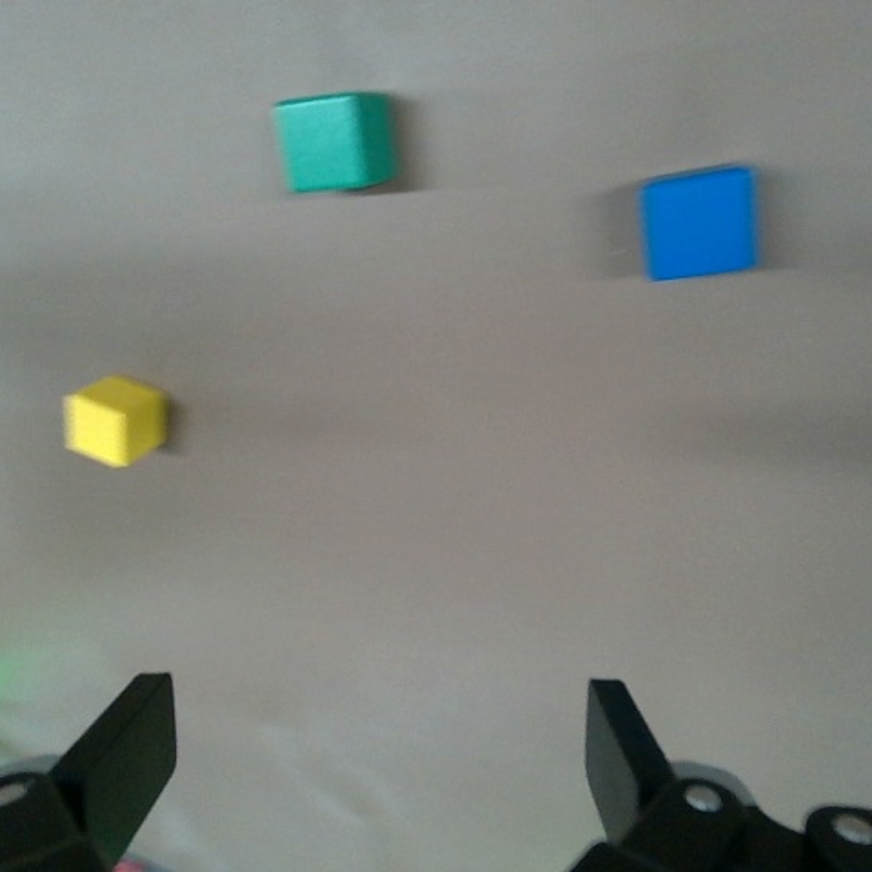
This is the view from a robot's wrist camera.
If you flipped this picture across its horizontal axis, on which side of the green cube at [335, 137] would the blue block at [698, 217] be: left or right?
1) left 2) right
2
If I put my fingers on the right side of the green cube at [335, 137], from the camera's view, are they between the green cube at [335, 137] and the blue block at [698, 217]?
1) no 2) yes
2
